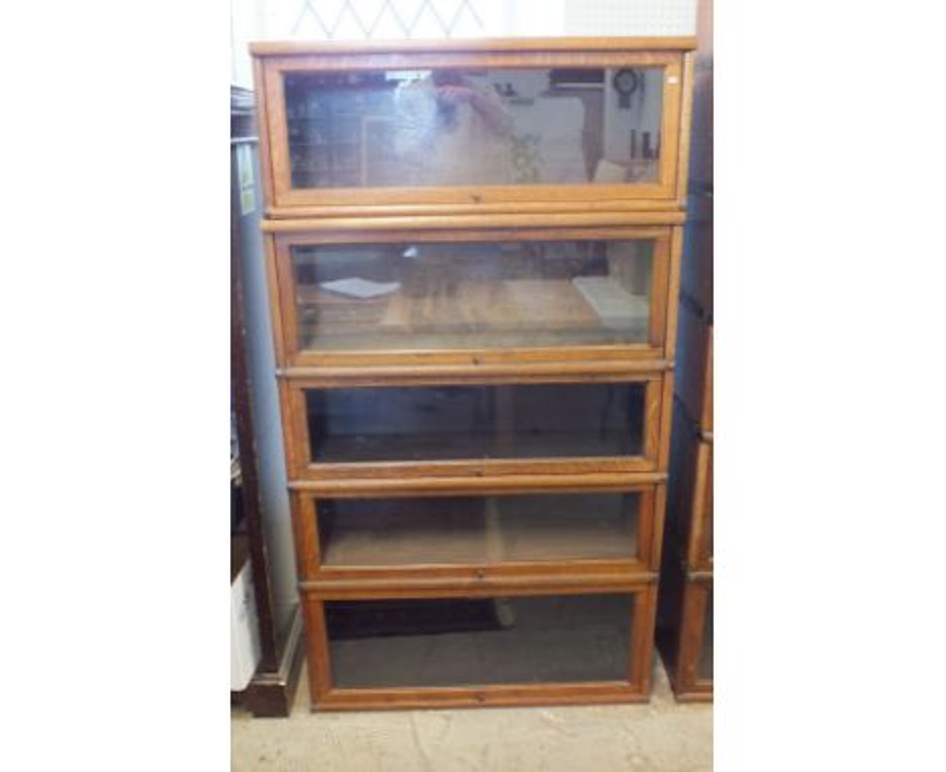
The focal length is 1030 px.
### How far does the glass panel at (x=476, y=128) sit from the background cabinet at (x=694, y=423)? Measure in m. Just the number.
0.83

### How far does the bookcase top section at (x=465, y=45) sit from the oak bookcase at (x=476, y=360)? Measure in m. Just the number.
0.65

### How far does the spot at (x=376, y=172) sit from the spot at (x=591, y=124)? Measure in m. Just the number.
0.46

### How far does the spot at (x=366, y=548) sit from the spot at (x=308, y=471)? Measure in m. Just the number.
0.26

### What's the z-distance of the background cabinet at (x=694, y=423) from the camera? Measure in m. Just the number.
2.38

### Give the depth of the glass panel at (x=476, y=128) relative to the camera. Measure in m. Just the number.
2.19

